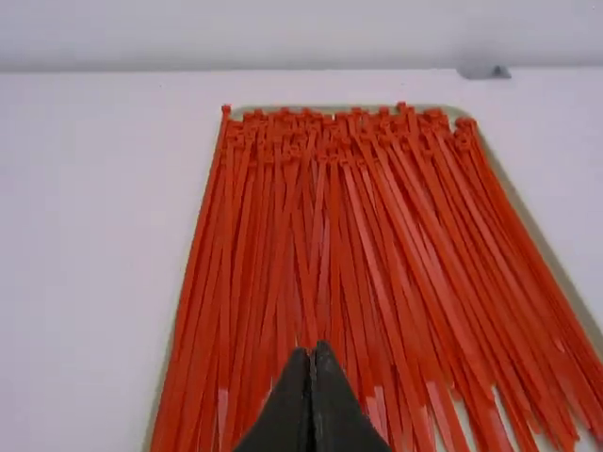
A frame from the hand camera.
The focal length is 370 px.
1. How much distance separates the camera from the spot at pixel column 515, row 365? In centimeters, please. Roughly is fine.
21 centimeters
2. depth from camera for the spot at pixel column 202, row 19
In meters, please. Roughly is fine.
0.46 meters
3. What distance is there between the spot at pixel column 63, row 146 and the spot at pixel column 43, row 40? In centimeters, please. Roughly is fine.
21 centimeters
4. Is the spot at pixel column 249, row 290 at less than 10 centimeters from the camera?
no
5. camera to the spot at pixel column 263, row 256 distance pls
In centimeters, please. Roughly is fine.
26 centimeters
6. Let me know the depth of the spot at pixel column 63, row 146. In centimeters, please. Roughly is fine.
36 centimeters
